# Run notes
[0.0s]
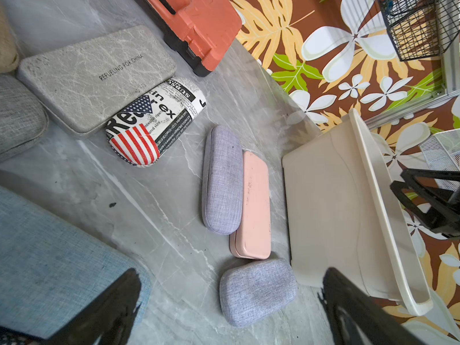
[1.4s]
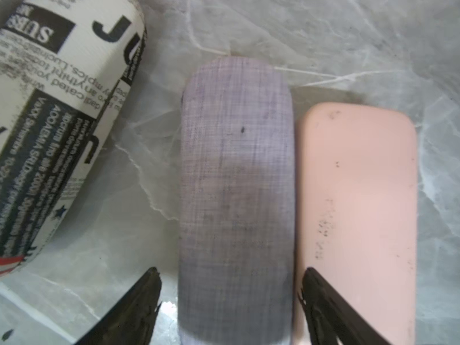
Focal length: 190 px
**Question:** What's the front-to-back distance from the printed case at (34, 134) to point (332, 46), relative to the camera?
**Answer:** Around 5.4 cm deeper.

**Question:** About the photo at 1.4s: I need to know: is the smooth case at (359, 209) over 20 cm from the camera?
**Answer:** no

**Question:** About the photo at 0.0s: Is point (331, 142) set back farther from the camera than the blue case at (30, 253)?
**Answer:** yes

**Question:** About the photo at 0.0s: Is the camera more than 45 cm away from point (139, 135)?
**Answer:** no

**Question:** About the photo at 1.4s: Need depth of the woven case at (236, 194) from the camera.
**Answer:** The depth is 9.3 cm.

